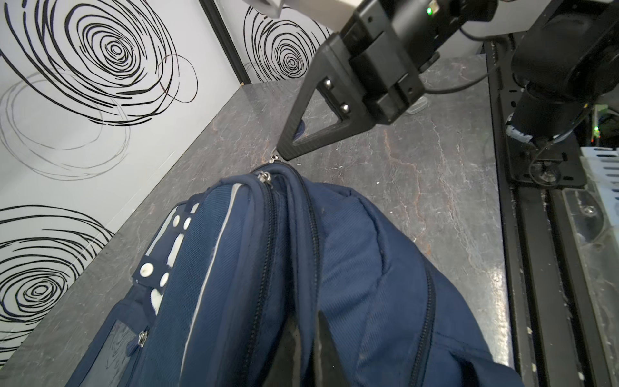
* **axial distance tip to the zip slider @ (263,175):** 56mm
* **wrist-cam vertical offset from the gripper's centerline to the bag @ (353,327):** 6mm down
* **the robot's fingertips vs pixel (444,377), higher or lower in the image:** higher
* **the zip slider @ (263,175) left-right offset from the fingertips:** 24mm to the left
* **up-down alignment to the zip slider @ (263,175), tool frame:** 42mm up
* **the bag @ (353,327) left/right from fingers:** 22mm to the right
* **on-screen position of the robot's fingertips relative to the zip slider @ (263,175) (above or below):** below
